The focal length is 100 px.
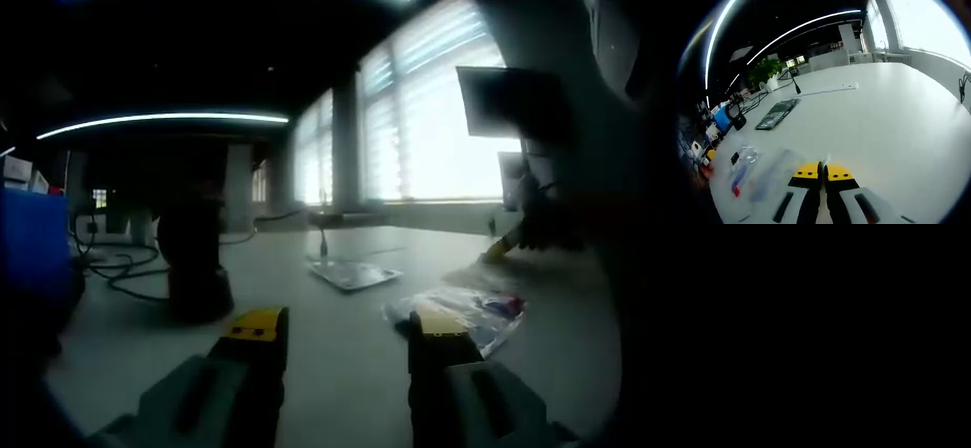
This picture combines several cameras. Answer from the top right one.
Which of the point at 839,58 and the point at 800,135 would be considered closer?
the point at 800,135

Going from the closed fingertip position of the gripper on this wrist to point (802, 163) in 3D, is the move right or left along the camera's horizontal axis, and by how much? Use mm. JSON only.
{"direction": "left", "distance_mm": 52}

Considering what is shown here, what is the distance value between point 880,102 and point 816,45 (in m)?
5.815

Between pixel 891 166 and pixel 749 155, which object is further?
pixel 749 155

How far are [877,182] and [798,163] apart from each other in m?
0.124

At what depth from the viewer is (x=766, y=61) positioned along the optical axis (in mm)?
638

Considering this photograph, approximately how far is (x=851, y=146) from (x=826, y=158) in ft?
0.141

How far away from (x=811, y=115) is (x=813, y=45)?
228.15 inches

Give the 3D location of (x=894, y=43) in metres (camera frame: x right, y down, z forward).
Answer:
(1.318, -1.424, 1.224)

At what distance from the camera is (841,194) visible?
0.050m

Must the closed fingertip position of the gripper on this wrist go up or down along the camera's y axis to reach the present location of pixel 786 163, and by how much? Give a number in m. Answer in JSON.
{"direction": "down", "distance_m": 0.031}

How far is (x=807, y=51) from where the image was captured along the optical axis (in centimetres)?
463.3

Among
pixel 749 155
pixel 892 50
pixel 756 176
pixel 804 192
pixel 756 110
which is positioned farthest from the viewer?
pixel 892 50

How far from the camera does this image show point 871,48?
3.410 metres

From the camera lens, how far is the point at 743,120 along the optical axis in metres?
0.356

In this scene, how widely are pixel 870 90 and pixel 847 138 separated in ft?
0.640

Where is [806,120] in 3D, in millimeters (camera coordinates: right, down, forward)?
(-52, 13, 244)

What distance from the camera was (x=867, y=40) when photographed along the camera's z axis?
11.687 ft

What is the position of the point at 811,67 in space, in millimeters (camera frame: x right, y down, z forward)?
(-180, -534, 1010)

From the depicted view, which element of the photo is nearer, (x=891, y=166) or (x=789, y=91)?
(x=891, y=166)

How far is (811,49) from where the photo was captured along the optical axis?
4.604 m

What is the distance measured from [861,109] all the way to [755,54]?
558.4 cm

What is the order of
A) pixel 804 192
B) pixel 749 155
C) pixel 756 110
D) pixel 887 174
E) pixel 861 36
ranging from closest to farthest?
pixel 804 192 → pixel 887 174 → pixel 749 155 → pixel 756 110 → pixel 861 36

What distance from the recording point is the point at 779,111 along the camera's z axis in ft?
1.046

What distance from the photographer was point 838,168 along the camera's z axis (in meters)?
0.087

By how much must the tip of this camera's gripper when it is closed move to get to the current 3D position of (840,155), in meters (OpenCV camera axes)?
(0.008, 0.007, 0.013)

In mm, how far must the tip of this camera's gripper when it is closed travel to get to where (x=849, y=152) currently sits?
25
